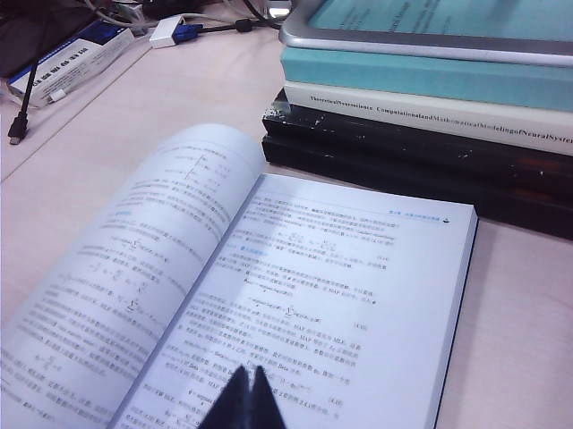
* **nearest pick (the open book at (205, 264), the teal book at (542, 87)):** The teal book.
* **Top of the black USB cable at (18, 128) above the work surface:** 4.3cm.
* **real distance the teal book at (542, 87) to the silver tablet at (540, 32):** 4.7cm.
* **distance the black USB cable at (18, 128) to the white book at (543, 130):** 60.6cm.
